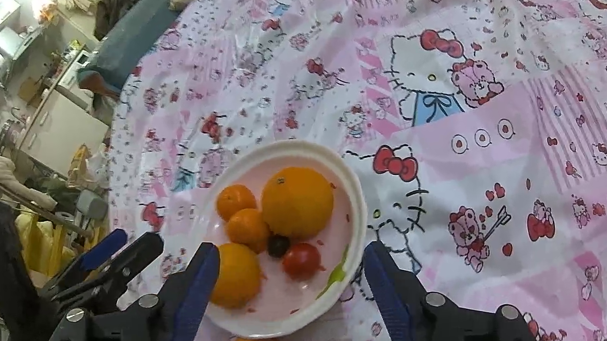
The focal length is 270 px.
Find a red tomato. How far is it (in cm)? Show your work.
Location: (301, 260)
Opposite edges: (282, 265), (321, 256)
Span in pixels = √((321 − 282)² + (265 − 256)²) = 40 px
Real span ≈ 3.4 cm
Depth = focal length × real span ÷ span in pixels = 270 × 3.4 ÷ 40 = 22.9 cm
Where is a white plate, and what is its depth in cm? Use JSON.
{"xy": [358, 210], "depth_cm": 21.7}
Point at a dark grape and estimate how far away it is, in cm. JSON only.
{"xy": [278, 244], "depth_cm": 24.3}
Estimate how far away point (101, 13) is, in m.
0.623
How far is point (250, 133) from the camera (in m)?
0.332
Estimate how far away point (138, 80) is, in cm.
46.7
